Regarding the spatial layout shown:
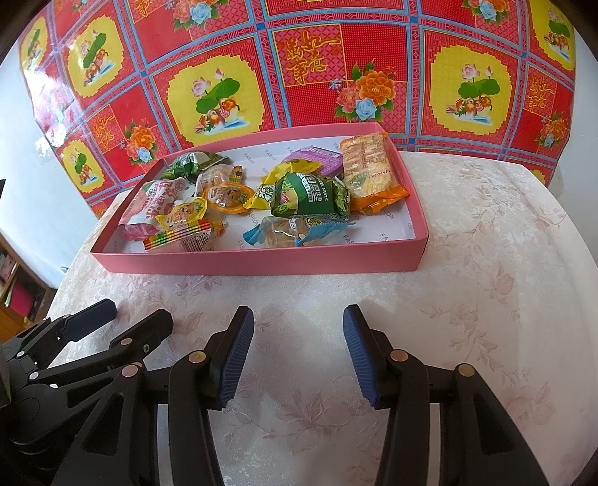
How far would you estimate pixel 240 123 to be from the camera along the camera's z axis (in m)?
0.240

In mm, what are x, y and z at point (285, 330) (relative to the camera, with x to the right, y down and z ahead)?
(-8, 49, 127)

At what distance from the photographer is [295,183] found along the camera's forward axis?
0.151 metres

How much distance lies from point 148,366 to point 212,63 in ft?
0.919

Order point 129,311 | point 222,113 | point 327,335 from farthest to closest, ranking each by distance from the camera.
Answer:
1. point 222,113
2. point 129,311
3. point 327,335

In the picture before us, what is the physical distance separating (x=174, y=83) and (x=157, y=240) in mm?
194

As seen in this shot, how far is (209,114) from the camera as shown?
0.230 m

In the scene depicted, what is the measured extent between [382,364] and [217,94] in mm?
277

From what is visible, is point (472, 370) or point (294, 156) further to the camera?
point (294, 156)

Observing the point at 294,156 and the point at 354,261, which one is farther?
the point at 294,156

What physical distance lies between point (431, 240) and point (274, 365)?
134 millimetres

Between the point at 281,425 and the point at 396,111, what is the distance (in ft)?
0.943

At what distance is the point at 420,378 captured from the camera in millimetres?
60

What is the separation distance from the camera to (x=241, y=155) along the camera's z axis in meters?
0.267

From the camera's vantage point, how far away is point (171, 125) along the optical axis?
23.7 centimetres

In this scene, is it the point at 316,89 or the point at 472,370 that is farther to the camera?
the point at 316,89

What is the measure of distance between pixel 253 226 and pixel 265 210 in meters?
0.019

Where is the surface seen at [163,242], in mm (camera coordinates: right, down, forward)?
(-92, -1, 142)

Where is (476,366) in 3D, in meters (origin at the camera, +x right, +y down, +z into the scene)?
(0.098, 0.068, 0.089)

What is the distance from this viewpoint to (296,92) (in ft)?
0.690

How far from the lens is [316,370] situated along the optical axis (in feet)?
0.358

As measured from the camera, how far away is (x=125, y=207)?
0.212m

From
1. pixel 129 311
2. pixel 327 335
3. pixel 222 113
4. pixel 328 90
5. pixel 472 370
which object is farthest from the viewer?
pixel 222 113
